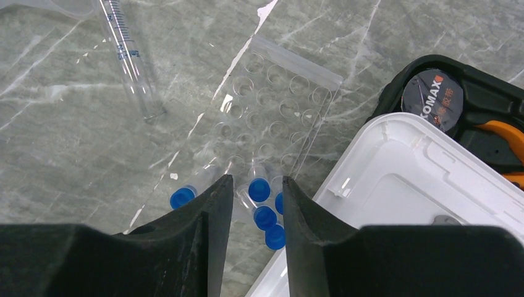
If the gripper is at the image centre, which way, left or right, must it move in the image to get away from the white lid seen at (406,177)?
Left
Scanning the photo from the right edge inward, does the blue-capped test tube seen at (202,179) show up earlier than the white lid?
No
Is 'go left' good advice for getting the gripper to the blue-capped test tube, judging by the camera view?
Yes
